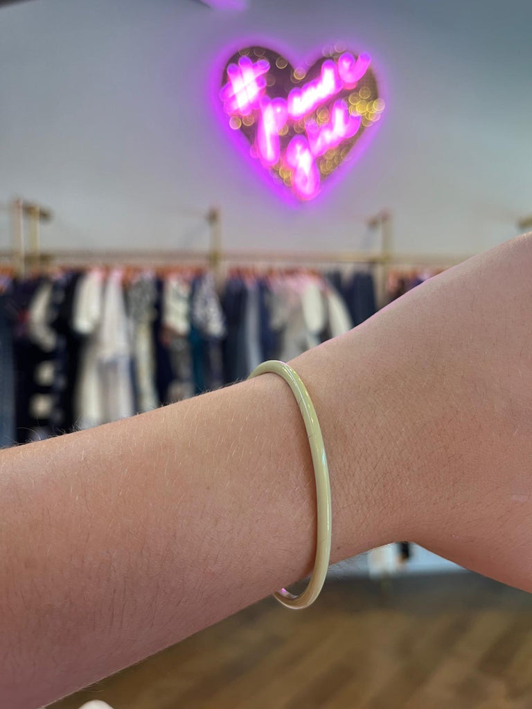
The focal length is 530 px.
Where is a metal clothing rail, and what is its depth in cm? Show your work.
Location: (213, 253)
Opposite edges: (0, 253), (465, 259)
Apparent size = √((465 - 0)² + (259 - 253)²) = 465 px
Actual size ≈ 209.6 cm
Depth = focal length × actual size / apparent size = 530 × 209.6 / 465 = 238.9 cm
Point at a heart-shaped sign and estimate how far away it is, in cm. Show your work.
Location: (300, 112)
Opposite edges: (219, 95), (373, 126)
Apparent size = √((373 - 219)² + (126 - 95)²) = 157 px
Actual size ≈ 73.9 cm
Depth = focal length × actual size / apparent size = 530 × 73.9 / 157 = 249.5 cm
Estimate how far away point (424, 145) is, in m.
2.809
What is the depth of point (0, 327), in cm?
196.4
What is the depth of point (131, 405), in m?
2.008
